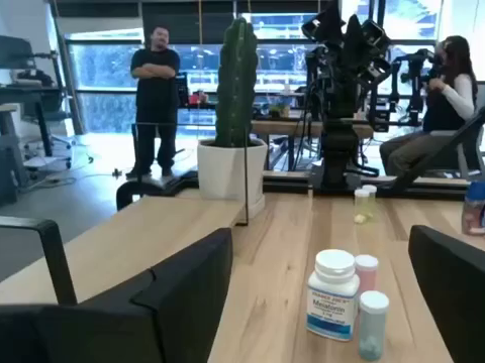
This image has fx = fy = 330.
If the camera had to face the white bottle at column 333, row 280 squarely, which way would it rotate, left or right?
right
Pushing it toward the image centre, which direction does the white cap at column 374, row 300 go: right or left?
left
